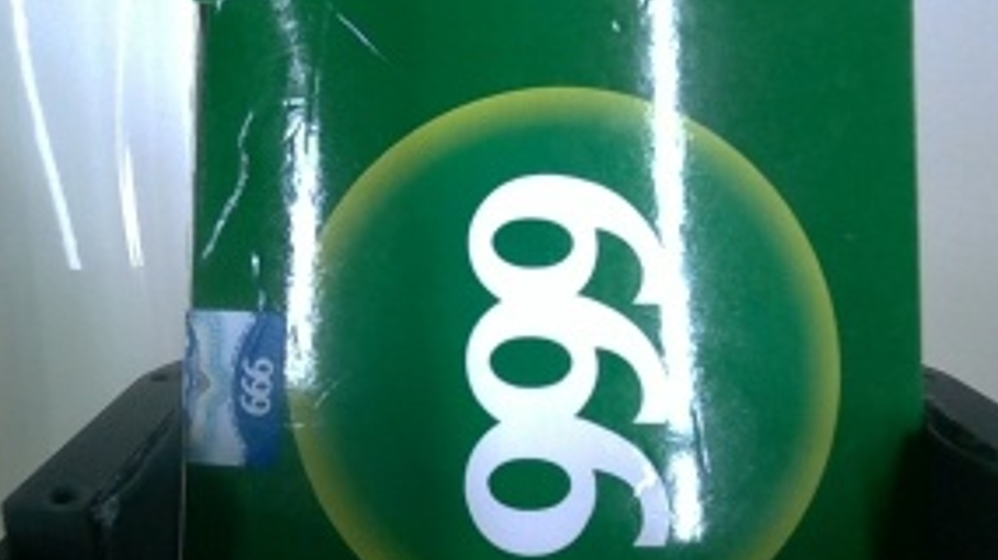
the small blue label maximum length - 1.5 centimeters
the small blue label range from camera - 7.6 centimeters
